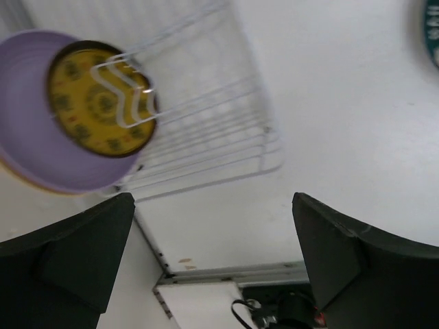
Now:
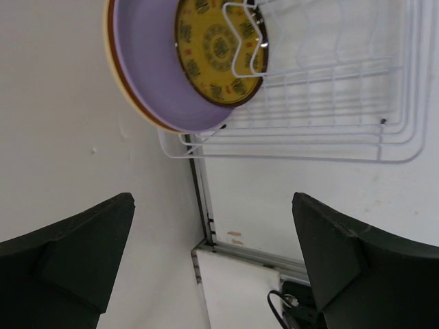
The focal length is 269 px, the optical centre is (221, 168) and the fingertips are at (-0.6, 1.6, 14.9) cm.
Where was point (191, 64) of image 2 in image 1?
[78, 129]
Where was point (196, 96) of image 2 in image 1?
[92, 156]
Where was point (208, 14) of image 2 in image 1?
[84, 78]
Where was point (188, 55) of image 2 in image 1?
[73, 121]
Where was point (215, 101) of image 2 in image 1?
[114, 155]
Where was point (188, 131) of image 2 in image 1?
[95, 190]
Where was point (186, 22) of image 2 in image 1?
[60, 93]
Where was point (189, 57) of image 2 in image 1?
[75, 123]
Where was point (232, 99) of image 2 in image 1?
[132, 146]
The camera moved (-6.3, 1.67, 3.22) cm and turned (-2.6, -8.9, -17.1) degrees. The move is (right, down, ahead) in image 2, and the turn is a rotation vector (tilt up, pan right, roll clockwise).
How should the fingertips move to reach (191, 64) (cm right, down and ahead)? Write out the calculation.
In image 1: (78, 129)
Lens distortion: small
Corrected for the turn = (78, 129) rotated by (2.6, 8.9, 17.1) degrees = (144, 87)
Disparity in x = 144 - 191 = -47 px
Pixels from centre = 144 - 221 = -77 px
Depth = (focal length * move right - pixels from centre * move ahead) / disparity = (269 * (-6.3) - (-77) * 3.22) / (-47) = (-1694.7 - (-247.94)) / (-47) = -1446.76 / (-47) = 30.8 cm
Right of the camera = (x - centre x) * depth / focal length = (191 - 221) * 30.8 / 269 = -3.4 cm
Down from the camera = (y - centre y) * depth / focal length = (64 - 168) * 30.8 / 269 = -11.9 cm
Offset = (right, down, depth) - fingertips = (-3.4, -11.9, 30.8) - (-0.6, 1.6, 14.9) = (-2.8, -13.5, 15.9) cm
Between the fingers? no
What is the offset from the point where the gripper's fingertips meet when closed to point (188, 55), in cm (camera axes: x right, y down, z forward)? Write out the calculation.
In image 1: (73, 121)
Lens distortion: small
Corrected for the turn = (73, 121) rotated by (2.6, 8.9, 17.1) degrees = (142, 78)
Disparity in x = 142 - 188 = -46 px
Pixels from centre = 142 - 221 = -79 px
Depth = (focal length * move right - pixels from centre * move ahead) / disparity = (269 * (-6.3) - (-79) * 3.22) / (-46) = (-1694.7 - (-254.38)) / (-46) = -1440.32 / (-46) = 31.3 cm
Right of the camera: about -3.8 cm
Down from the camera: about -13.3 cm
Offset = (right, down, depth) - fingertips = (-3.8, -13.3, 31.3) - (-0.6, 1.6, 14.9) = (-3.2, -14.9, 16.4) cm
Between the fingers? no
